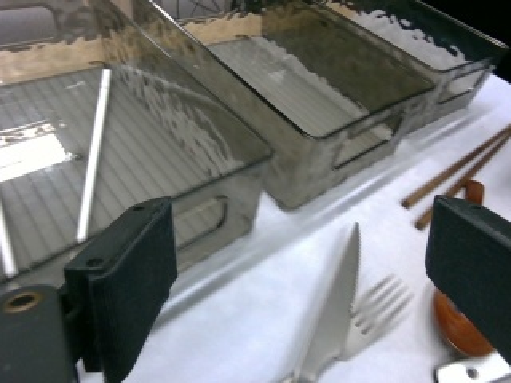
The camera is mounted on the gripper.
**I'm curious how wide the fork @ <379, 307> is. Measure in inches.**
1.0

